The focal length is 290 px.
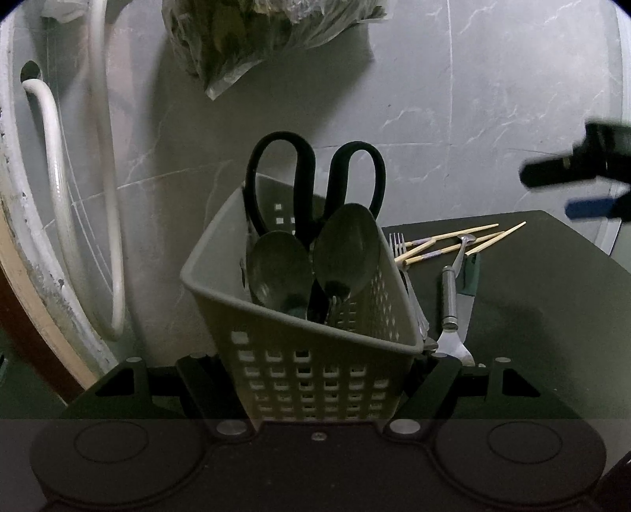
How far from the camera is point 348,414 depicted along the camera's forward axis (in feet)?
0.376

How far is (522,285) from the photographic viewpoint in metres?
0.329

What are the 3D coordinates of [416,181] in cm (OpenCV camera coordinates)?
(15.8, -14.3, 44.7)

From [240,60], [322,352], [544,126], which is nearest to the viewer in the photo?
[322,352]

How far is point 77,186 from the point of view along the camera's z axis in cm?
31.7

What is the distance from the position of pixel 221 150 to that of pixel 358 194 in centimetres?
21.3

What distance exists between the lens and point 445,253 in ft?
1.318

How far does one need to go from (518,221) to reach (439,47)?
0.365m

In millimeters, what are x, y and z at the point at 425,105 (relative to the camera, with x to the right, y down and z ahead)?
(162, -250, 378)

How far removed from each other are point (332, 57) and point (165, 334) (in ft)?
1.778

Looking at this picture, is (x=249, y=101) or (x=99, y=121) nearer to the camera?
(x=99, y=121)

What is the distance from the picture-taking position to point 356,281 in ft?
0.520

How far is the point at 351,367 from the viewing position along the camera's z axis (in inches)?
3.88

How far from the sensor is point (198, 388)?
7.7 centimetres

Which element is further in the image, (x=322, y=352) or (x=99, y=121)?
(x=99, y=121)

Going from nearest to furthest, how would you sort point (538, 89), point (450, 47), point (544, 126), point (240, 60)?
point (240, 60) → point (450, 47) → point (538, 89) → point (544, 126)

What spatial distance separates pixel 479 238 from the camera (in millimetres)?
439

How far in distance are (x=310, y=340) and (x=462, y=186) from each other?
0.488 meters

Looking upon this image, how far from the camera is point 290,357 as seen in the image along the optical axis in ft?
0.322

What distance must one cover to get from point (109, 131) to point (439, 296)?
0.436m

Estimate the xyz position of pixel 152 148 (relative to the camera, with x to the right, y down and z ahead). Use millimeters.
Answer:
(-225, -164, 329)

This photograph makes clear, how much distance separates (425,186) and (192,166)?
36.2 centimetres

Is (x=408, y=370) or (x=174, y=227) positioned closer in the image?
(x=408, y=370)
